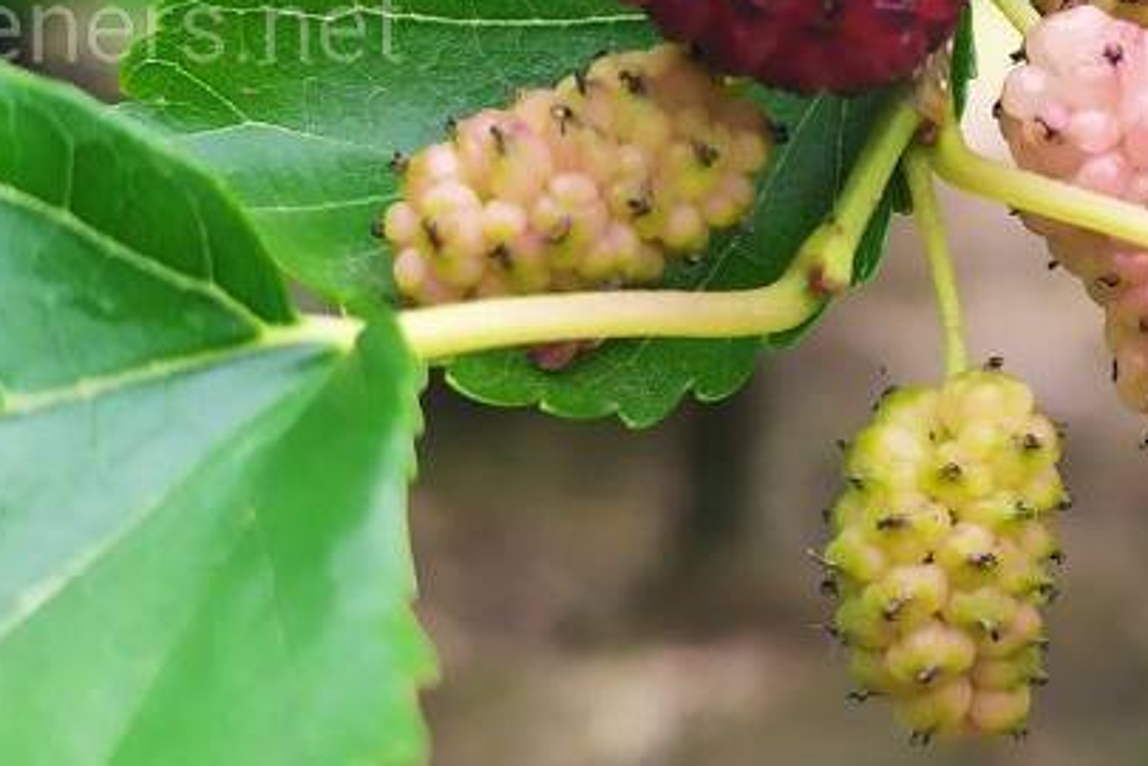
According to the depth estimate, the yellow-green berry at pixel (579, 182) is 0.170m from the camera.
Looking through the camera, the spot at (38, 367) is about 0.163m away.
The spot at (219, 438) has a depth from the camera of 0.165m.
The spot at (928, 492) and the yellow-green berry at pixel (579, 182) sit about 0.026m from each other.
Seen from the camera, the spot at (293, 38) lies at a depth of 0.186m.
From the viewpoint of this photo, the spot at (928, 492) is 0.177m away.
